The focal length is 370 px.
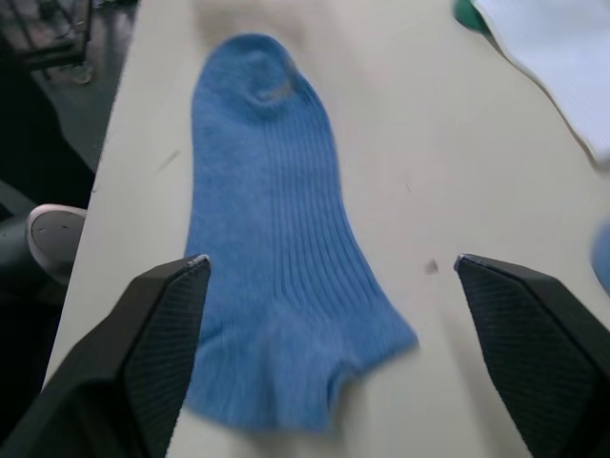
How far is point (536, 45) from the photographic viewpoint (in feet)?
0.77

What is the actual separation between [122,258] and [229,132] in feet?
0.28

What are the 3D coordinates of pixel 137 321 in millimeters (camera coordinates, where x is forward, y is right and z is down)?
(65, -29, 16)

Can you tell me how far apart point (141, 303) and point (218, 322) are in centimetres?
7.6

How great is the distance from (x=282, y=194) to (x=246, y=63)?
0.11 metres

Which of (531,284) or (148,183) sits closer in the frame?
(531,284)

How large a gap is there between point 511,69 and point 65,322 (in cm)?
27.8

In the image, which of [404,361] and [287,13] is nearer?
[404,361]

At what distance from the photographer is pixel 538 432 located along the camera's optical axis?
0.230ft

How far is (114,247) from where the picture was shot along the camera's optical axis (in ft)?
0.58

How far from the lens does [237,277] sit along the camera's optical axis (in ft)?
0.50

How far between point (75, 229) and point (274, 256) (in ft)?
0.86

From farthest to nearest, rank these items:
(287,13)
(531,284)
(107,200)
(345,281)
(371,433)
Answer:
1. (287,13)
2. (107,200)
3. (345,281)
4. (371,433)
5. (531,284)

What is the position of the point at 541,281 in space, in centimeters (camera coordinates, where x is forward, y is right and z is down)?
(7.5, 4.8, 1.0)

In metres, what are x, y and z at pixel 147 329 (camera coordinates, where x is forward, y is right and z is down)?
(0.064, -0.027, 0.017)

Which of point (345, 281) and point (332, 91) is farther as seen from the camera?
point (332, 91)

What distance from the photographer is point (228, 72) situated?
23.4 centimetres

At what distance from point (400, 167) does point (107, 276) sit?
0.15 meters

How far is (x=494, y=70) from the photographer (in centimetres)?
22.9

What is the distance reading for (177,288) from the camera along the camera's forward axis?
0.258 feet

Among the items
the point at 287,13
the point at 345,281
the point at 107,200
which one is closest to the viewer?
the point at 345,281

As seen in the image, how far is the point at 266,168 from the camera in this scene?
0.19 metres

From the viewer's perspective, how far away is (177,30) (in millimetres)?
288
